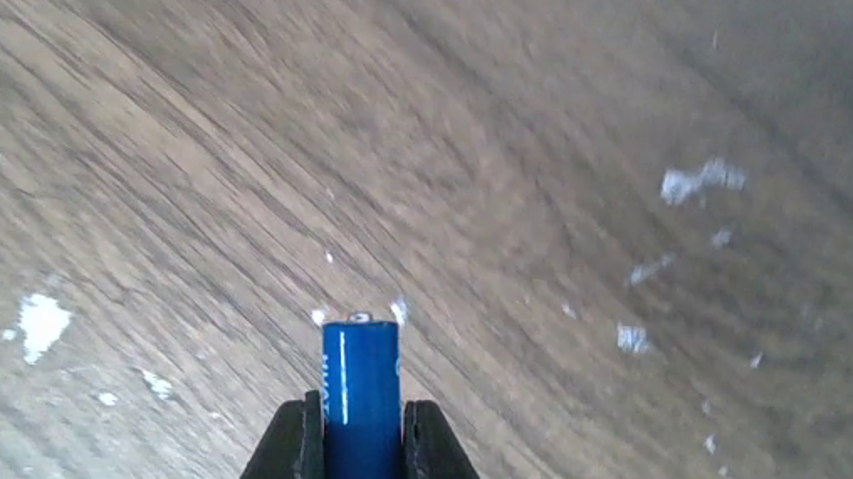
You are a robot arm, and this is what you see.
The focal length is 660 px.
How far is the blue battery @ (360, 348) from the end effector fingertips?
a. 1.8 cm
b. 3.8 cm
a.
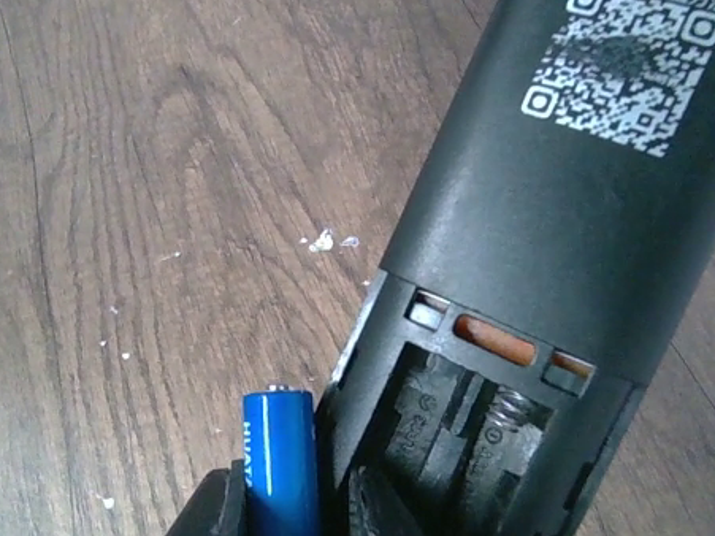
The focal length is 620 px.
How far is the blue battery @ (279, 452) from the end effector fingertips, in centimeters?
1.6 cm
